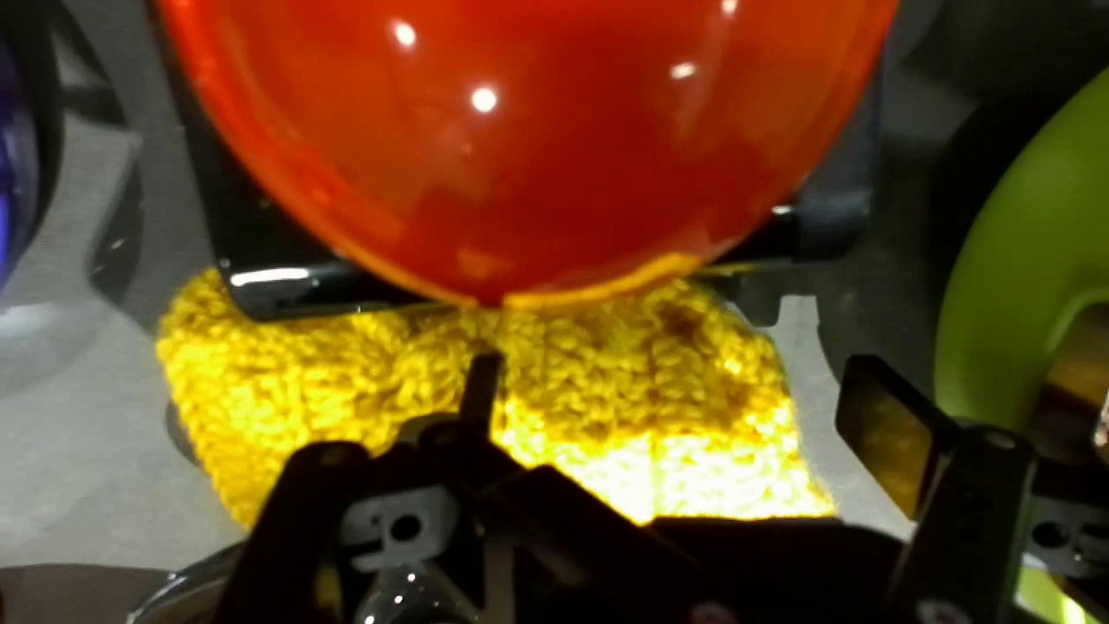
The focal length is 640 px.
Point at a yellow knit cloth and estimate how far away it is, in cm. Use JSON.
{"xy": [645, 404], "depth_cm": 14.6}
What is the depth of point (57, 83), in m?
0.153
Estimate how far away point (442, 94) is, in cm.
6.8
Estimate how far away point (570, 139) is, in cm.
7.2
